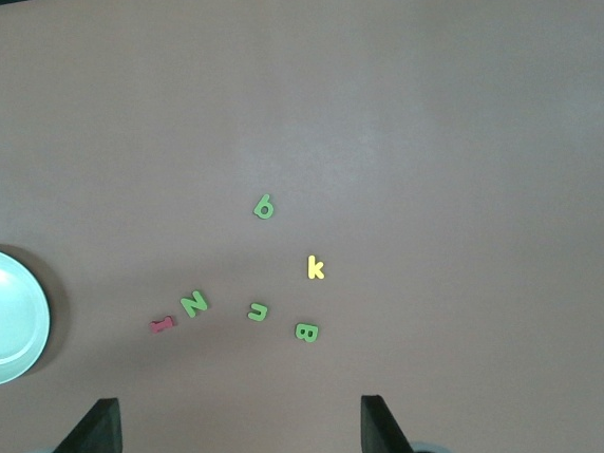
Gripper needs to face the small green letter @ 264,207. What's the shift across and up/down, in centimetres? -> That's 0.9 centimeters right and 7.7 centimeters up.
